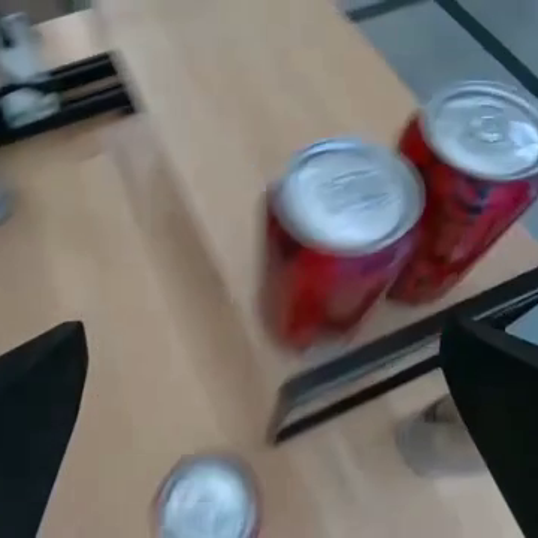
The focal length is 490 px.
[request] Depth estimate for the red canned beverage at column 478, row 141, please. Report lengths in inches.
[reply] 7.7
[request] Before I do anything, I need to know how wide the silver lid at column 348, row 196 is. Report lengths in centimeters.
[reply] 5.3
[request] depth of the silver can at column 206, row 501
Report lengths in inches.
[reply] 10.7
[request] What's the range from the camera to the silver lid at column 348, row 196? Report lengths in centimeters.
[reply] 18.8
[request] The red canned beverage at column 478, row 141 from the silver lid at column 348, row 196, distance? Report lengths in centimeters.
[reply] 6.0
